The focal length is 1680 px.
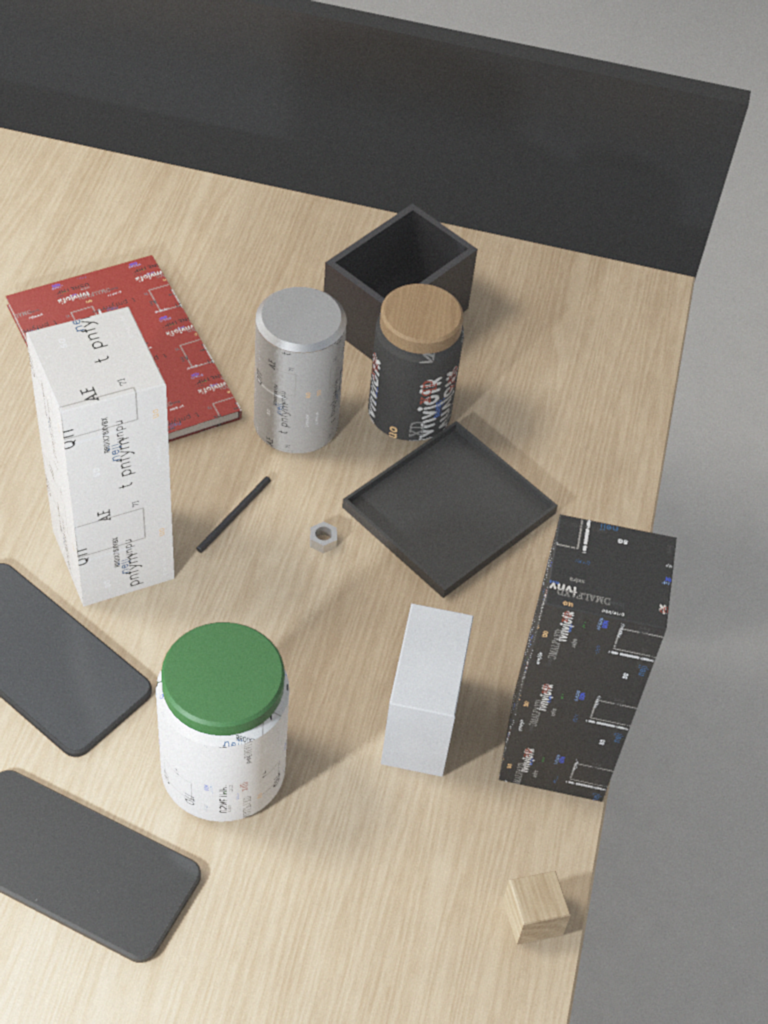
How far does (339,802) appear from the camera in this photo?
111.3 cm

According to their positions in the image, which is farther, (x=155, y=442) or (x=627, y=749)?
(x=627, y=749)

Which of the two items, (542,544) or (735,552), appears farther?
(735,552)

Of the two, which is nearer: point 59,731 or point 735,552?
point 59,731

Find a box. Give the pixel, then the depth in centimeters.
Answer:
(587, 656), 99.8 centimeters

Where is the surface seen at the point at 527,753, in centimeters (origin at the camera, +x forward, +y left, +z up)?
(109.7, -9.4, -15.8)

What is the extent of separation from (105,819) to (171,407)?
353mm

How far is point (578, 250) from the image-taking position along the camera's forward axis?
5.240ft

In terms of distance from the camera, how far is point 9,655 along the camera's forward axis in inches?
45.42

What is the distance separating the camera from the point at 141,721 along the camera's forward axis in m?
1.14

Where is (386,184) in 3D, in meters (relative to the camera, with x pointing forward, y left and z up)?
(1.589, -0.002, 0.311)

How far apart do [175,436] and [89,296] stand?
0.519ft

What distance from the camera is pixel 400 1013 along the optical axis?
1.03 m

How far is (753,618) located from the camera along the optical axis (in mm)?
2122

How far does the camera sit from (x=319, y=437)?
50.42 inches

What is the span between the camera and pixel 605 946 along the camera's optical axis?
1.84m

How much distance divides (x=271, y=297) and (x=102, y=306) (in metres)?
0.20

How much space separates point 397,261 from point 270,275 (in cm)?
10.8
